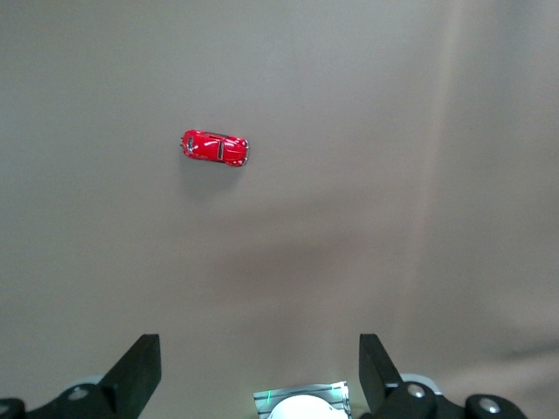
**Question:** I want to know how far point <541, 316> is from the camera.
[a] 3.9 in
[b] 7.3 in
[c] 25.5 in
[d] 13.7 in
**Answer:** c

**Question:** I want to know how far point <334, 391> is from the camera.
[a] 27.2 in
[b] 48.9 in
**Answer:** a

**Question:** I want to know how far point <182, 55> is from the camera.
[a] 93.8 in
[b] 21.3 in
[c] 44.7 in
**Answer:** b

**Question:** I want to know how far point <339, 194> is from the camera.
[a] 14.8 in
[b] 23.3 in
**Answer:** b

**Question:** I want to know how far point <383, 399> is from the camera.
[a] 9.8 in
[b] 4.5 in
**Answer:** b

